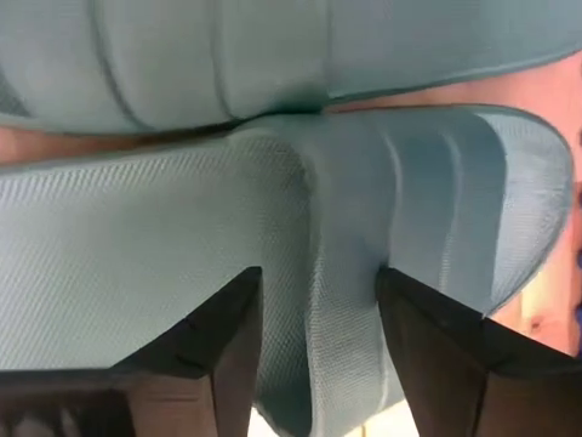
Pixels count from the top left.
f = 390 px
Input: Quick one: depth of pixel <406, 197>?
A) 28 cm
B) 11 cm
C) 7 cm
D) 17 cm
Output: B) 11 cm
Input: Is pixel <254, 170> less than 30 cm out from the lens?
A) Yes
B) No
Output: A) Yes
Input: How far away does pixel <21, 20> sit from the point where this was shot?
A) 21 cm
B) 13 cm
C) 8 cm
Output: C) 8 cm
Input: I need the depth offset of pixel <205, 143> relative to pixel <435, 352>, please.
A) 6 cm
B) 4 cm
Output: B) 4 cm
Input: What's the distance from my viewpoint to pixel <300, 247>?
A) 7 cm
B) 4 cm
C) 2 cm
D) 12 cm
Output: D) 12 cm
